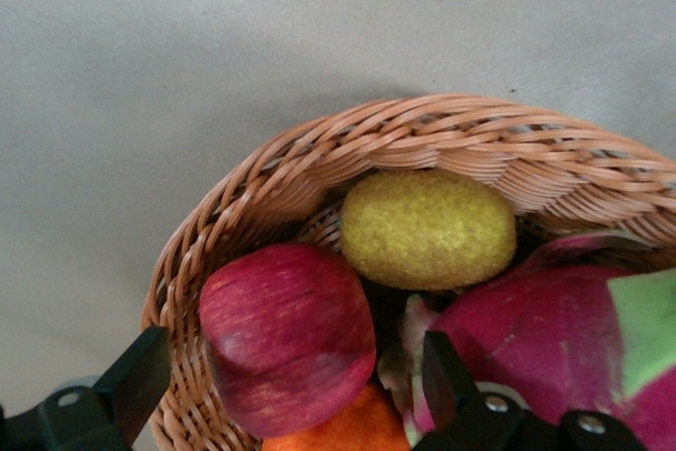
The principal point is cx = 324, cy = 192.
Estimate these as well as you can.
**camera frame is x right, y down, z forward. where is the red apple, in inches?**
(-0.5, 1.9, 5.7)

